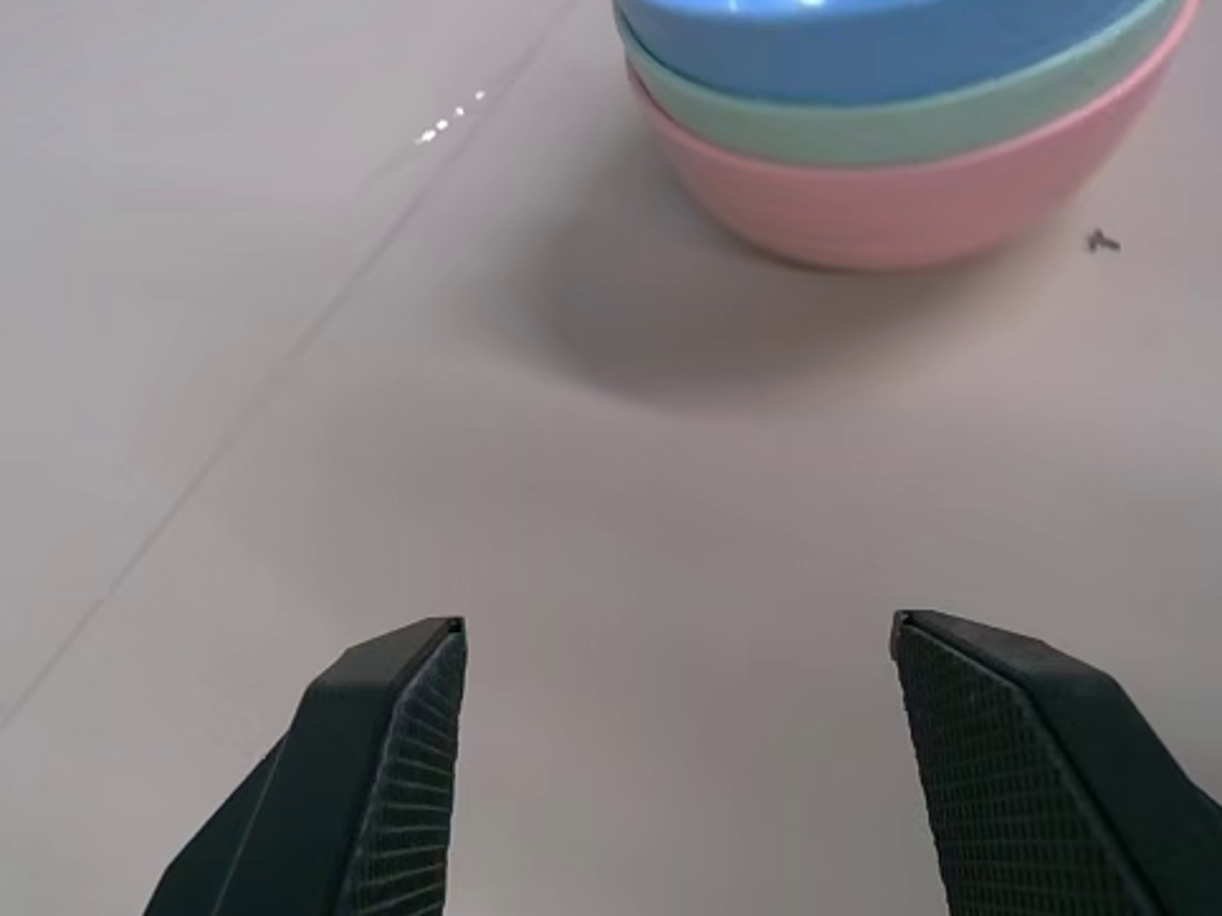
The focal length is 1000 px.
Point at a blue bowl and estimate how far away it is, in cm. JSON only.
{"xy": [1036, 6], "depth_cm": 18.3}
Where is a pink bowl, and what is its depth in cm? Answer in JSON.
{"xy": [901, 216], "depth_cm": 22.9}
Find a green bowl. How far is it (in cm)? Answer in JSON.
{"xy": [962, 120], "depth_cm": 20.1}
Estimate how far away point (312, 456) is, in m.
0.290
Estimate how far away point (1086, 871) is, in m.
0.064
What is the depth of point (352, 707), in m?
0.074
